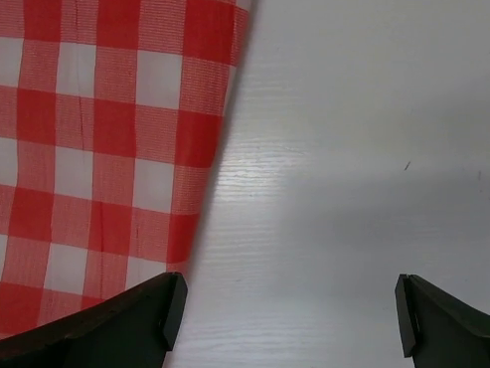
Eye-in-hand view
The lateral correction needed for the cloth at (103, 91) is to the left.
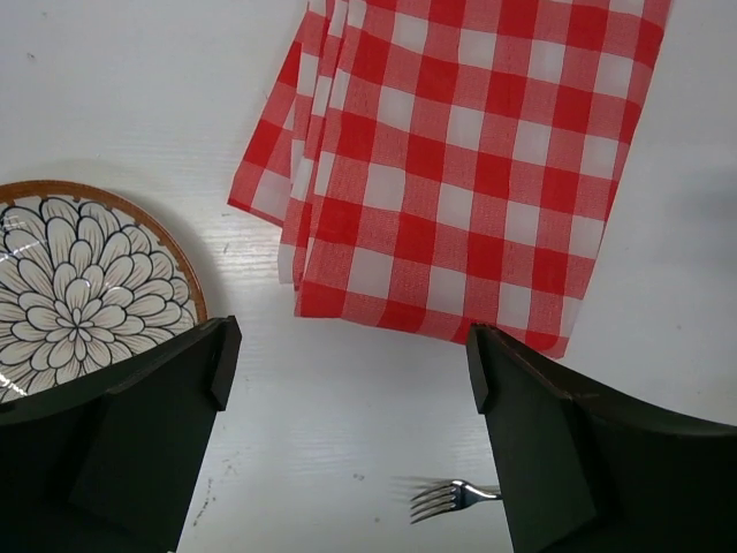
The lateral correction needed for the metal fork is to the right.
